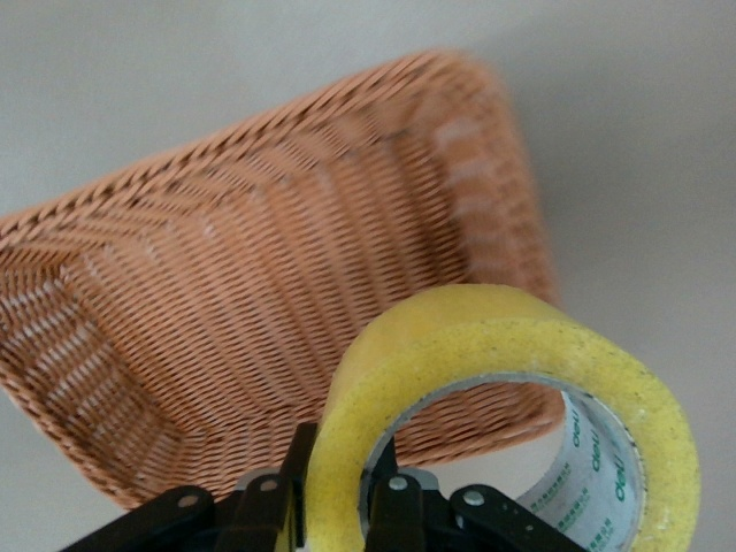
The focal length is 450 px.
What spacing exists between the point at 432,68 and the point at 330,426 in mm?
164

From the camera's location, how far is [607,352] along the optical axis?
11.5 cm

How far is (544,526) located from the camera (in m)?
0.098

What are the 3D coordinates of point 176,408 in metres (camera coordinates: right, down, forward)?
(-0.160, 0.105, 0.364)

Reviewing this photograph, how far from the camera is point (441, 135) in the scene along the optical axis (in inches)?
9.88

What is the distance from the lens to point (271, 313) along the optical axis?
31.6 cm

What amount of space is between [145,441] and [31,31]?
0.926 feet

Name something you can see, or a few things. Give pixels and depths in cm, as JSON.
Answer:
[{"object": "tape", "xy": [495, 392], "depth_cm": 32.4}, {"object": "basket", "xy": [230, 323], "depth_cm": 32.2}]

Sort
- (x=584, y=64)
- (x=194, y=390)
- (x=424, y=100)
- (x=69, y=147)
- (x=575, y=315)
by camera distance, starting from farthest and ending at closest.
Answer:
(x=194, y=390) → (x=575, y=315) → (x=69, y=147) → (x=584, y=64) → (x=424, y=100)

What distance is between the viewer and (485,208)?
251mm

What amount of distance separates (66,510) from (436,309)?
0.508 m

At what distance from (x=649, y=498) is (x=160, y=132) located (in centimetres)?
29.8

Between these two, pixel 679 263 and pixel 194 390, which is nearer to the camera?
pixel 679 263

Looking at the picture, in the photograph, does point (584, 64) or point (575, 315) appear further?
point (575, 315)

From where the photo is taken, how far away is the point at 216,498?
34.3 cm

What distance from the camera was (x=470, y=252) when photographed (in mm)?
285

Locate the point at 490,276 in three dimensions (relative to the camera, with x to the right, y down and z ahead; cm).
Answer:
(7.4, -0.3, 27.7)

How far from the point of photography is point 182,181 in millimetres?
229
